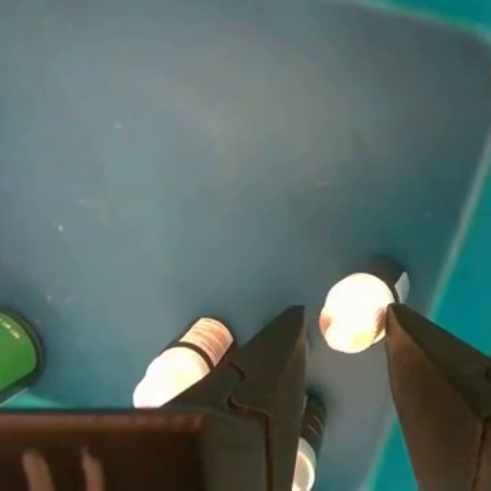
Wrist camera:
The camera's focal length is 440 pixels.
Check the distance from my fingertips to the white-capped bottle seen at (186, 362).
Estimated at 49 millimeters.
